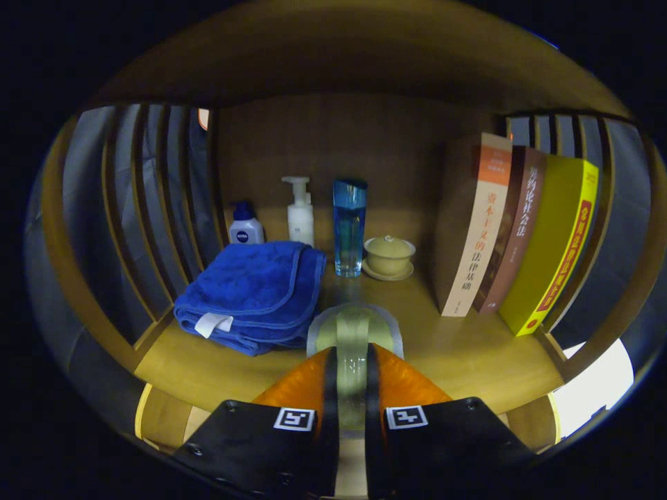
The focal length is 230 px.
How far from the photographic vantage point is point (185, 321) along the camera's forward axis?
0.784 feet

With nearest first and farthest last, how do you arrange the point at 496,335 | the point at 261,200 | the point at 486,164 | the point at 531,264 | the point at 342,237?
the point at 486,164, the point at 531,264, the point at 496,335, the point at 342,237, the point at 261,200

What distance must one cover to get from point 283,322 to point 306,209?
0.23 meters

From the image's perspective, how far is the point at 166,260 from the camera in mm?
279

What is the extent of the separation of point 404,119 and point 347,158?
13.7 cm

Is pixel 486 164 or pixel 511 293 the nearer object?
pixel 486 164

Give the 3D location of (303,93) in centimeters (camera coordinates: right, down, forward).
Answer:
(-6.2, -33.1, 31.8)

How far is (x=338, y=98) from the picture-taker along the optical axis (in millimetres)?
320

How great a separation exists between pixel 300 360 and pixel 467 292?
0.788 feet

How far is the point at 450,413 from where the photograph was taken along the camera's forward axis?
0.166 feet

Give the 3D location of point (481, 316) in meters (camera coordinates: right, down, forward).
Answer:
(0.225, 0.115, 0.281)

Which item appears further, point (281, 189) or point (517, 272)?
point (281, 189)

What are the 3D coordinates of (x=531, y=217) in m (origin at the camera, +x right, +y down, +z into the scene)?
(0.252, -0.053, 0.206)

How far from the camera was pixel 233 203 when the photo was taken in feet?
1.41

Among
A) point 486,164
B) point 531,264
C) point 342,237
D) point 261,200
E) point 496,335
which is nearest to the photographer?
point 486,164

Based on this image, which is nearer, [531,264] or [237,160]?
[531,264]

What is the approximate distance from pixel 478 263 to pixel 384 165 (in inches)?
9.79

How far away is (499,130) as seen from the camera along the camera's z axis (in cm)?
29.7

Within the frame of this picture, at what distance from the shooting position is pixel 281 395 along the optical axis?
79mm

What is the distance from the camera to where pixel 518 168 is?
19.2cm

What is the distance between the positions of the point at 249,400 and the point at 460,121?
0.58 meters

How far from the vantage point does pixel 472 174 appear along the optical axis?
0.719 ft

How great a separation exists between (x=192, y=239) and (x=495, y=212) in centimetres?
46.0
